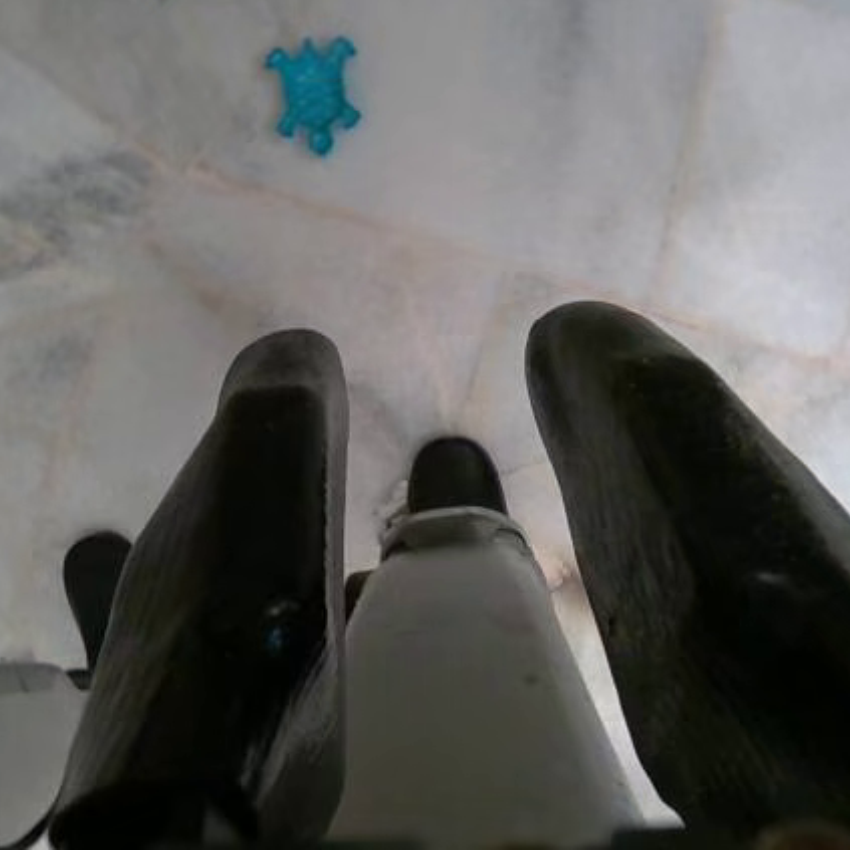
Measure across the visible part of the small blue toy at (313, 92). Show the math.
Actual span ≈ 9.2 cm
Endpoints: (308, 38), (319, 153)
Apparent span = √((319 − 308)² + (153 − 38)²) = 116 px
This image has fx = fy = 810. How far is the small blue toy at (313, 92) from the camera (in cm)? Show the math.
Distance = focal length × actual span / apparent span = 810 × 9.2 / 116 = 64.2 cm
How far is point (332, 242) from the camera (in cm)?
63.7
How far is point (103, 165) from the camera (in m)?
0.658
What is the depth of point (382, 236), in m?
0.632
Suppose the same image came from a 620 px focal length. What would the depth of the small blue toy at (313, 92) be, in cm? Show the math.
Distance = focal length × actual span / apparent span = 620 × 9.2 / 116 = 49.2 cm
